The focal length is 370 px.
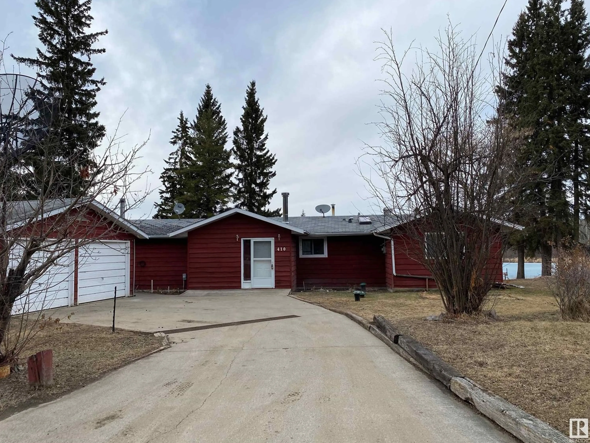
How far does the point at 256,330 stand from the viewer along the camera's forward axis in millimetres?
7290

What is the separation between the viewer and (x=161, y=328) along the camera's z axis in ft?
24.7

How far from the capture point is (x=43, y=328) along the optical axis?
174 inches

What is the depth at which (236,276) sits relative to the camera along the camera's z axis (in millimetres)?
14181

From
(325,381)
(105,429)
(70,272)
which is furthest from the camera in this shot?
(70,272)

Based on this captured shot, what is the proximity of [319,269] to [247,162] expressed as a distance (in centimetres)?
2024

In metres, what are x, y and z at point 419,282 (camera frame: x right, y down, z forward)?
(4.91, 2.39, 14.33)

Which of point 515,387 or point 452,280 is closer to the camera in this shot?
point 515,387

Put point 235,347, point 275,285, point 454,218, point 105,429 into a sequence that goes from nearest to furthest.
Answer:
1. point 105,429
2. point 235,347
3. point 454,218
4. point 275,285

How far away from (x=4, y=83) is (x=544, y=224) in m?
22.3

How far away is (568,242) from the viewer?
11.8 m

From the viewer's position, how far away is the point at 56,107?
6467mm

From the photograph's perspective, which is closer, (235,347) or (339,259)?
(235,347)

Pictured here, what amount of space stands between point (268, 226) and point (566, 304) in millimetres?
9583

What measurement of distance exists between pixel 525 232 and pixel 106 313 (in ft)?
55.6

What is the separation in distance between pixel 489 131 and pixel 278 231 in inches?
334

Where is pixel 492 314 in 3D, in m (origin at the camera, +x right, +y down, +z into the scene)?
(3.86, 1.82, 7.14)

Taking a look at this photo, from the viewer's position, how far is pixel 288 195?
17.8 meters

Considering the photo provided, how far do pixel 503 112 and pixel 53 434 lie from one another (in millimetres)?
8342

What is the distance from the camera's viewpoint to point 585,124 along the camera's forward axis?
1906 centimetres

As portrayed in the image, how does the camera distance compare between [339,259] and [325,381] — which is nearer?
[325,381]

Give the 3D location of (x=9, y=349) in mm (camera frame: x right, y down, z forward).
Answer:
(-3709, 1659, 4744)

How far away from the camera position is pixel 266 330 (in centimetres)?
730
